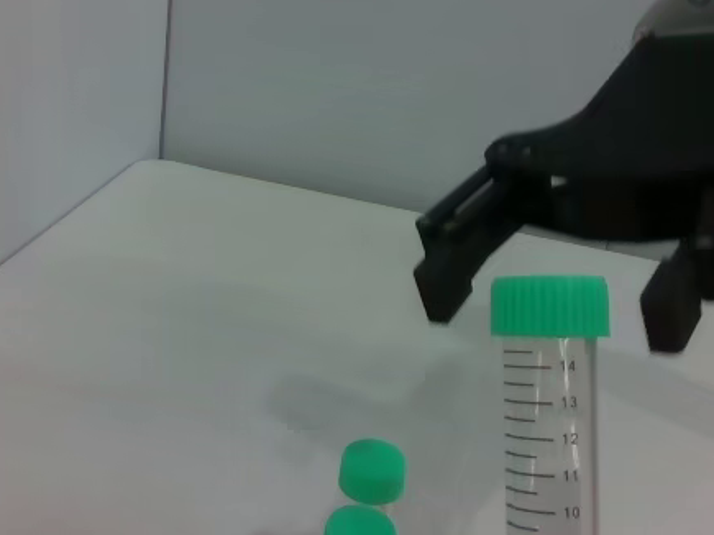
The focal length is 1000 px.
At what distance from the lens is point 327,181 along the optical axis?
0.838 m

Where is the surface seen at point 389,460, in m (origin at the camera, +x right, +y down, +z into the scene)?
(0.010, 0.060, 0.314)

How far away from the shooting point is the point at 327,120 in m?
0.816

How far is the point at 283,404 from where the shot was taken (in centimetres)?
54.1

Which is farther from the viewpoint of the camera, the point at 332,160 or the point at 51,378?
the point at 332,160

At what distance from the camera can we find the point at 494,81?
78.1 cm

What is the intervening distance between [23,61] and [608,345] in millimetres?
410

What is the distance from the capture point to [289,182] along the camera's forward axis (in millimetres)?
845

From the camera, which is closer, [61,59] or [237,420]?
[237,420]

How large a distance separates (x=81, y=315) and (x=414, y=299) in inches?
8.73

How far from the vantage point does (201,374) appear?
21.80 inches

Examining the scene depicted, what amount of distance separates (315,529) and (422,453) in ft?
0.286

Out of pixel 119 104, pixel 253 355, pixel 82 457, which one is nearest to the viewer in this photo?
pixel 82 457

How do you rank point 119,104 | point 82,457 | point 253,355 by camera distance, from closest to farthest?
point 82,457 < point 253,355 < point 119,104

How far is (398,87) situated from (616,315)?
0.246m

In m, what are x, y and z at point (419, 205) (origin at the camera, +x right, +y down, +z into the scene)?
(0.052, -0.051, 0.833)

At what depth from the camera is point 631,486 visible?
0.528 meters

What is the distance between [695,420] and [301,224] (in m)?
0.314

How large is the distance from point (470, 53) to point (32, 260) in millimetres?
364

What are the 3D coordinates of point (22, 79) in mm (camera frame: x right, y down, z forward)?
(-204, -115, 601)

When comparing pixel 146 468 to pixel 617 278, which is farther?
pixel 617 278

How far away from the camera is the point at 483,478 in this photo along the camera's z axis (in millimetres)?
513

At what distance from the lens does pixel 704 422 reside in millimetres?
597
